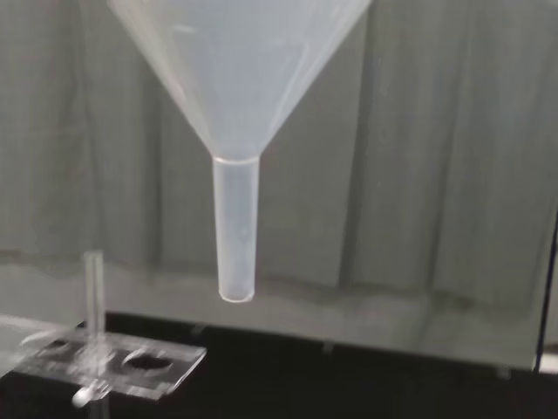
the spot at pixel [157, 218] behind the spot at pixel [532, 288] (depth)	0.21 m
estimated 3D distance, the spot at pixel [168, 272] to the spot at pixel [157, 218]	0.15 m
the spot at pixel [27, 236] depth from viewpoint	1.48 m
